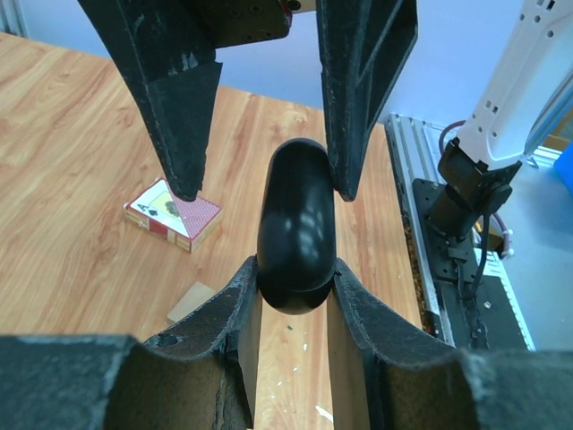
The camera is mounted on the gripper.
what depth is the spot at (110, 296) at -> 39.0 cm
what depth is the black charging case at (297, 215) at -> 11.9 cm
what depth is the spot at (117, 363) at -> 3.3 cm
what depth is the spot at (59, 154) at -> 50.9 cm
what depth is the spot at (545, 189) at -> 71.0 cm
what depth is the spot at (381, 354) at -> 6.5 cm
